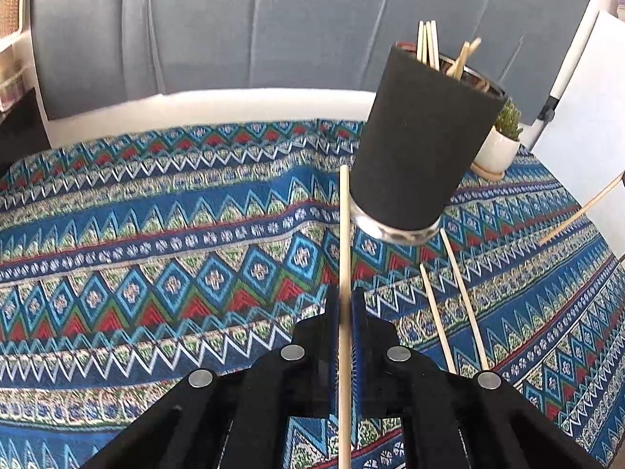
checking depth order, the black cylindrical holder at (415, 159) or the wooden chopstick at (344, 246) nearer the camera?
The wooden chopstick.
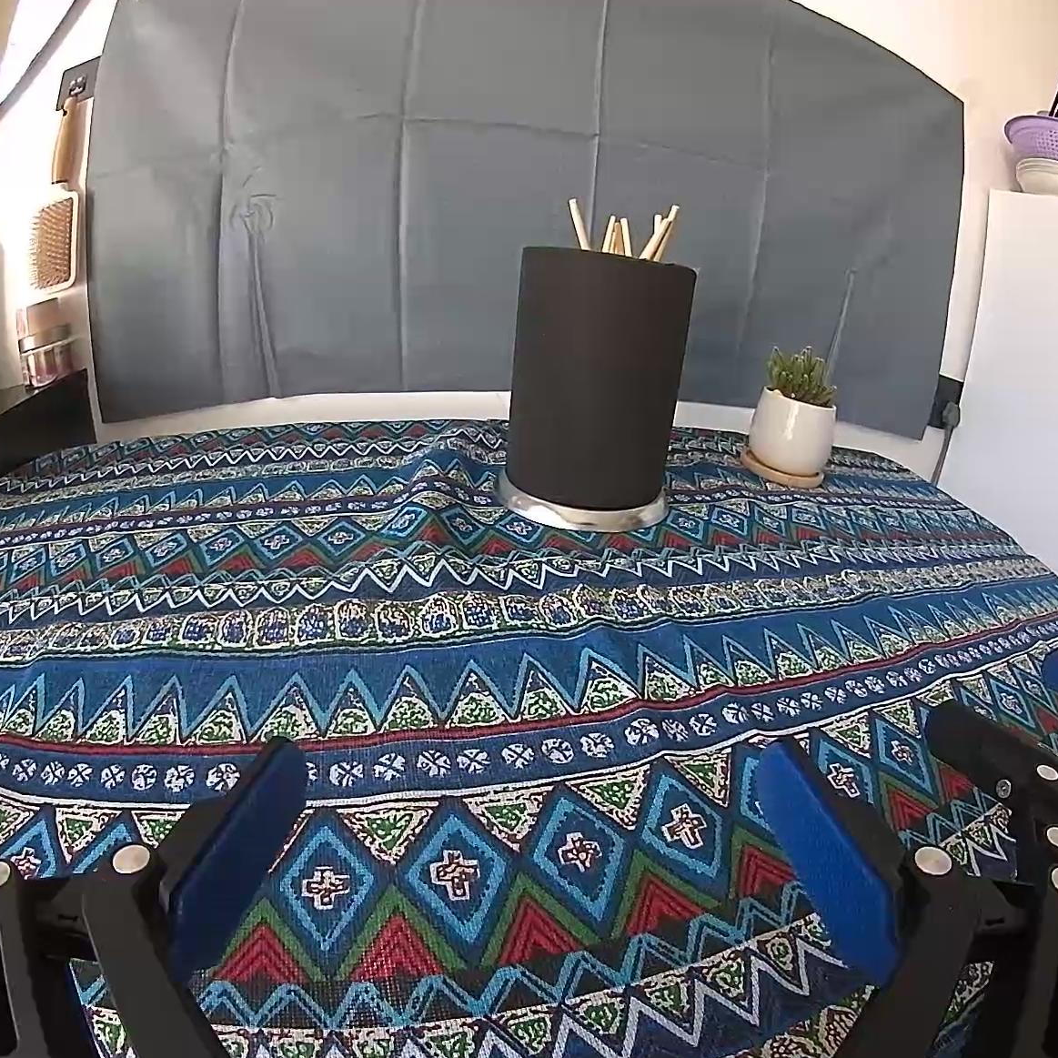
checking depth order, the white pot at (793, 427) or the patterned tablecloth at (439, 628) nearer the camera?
The patterned tablecloth.
